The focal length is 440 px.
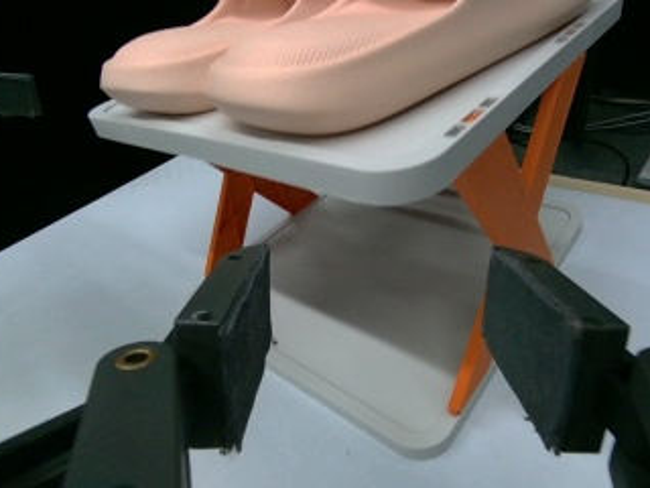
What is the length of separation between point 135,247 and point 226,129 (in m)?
0.320

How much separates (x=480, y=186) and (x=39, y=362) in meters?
0.364

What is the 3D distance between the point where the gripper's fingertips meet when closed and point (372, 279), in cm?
23.7

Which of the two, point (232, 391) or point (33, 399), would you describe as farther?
point (33, 399)

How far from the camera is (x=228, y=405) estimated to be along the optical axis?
0.072 m

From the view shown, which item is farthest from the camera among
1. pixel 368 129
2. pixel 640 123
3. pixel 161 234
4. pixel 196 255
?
pixel 640 123

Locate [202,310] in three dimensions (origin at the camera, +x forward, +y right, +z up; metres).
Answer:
(0.074, -0.020, -0.011)

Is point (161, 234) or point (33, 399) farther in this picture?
point (161, 234)

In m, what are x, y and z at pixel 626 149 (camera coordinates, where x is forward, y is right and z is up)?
(1.668, 1.165, 0.365)

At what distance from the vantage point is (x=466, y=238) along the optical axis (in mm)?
364

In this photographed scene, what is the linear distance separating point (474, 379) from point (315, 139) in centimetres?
15.8

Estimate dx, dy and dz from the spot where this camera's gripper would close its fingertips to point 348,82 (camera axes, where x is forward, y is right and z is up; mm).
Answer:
(48, -3, 65)

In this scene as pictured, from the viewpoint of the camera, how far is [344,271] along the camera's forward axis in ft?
1.189

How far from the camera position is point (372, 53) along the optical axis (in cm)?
16.3

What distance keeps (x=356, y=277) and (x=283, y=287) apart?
0.060m

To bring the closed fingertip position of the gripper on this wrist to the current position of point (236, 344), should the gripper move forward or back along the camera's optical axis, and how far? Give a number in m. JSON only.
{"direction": "back", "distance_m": 0.037}

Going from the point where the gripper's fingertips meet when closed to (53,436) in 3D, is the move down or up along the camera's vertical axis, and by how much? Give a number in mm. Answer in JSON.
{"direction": "down", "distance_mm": 21}

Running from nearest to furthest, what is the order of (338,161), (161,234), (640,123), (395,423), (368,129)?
(338,161) < (368,129) < (395,423) < (161,234) < (640,123)

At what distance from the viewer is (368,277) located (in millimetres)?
351

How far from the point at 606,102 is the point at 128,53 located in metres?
2.302

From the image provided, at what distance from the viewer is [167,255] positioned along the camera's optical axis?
1.471 ft

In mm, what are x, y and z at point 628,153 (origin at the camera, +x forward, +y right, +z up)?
(1641, 1154, 344)

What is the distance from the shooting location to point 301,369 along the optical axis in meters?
0.292

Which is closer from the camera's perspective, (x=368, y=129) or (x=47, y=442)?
(x=47, y=442)

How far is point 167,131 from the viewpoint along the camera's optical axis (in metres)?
0.212

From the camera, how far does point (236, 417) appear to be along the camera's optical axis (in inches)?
2.98

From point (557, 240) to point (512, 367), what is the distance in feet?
0.950
